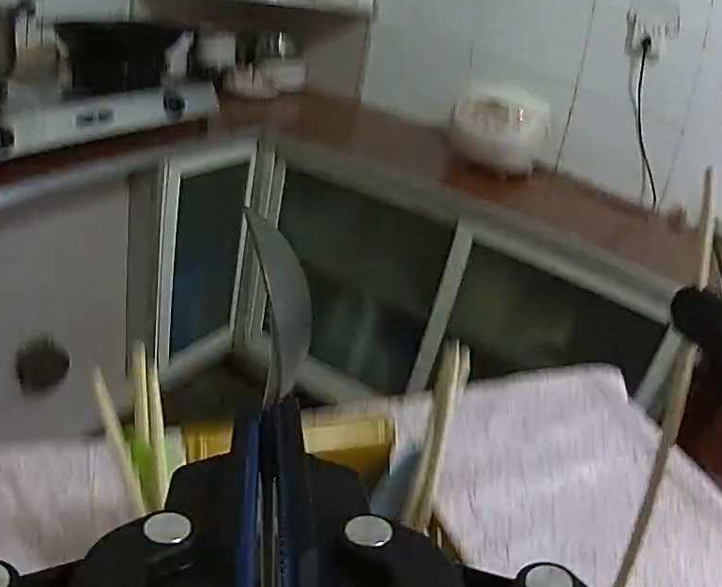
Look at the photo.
- Pixel x=376, y=337 and pixel x=334, y=16: which is further from the camera?
= pixel x=334, y=16
- Please determine how far apart pixel x=78, y=455 and pixel x=432, y=369 are. Use m.
= 1.01
- Which is closer to where the photo was taken from, pixel x=349, y=159 or pixel x=295, y=232?
= pixel x=349, y=159
